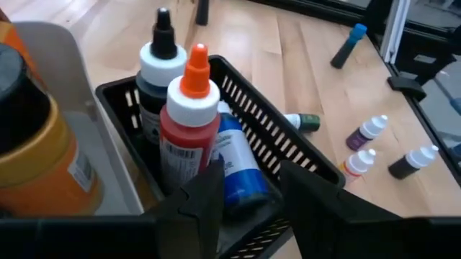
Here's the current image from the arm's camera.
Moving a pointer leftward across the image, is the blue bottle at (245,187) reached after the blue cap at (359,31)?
Yes
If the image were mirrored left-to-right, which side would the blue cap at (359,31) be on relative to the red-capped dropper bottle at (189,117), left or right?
Left
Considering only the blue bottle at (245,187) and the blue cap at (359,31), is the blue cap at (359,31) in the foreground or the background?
The background
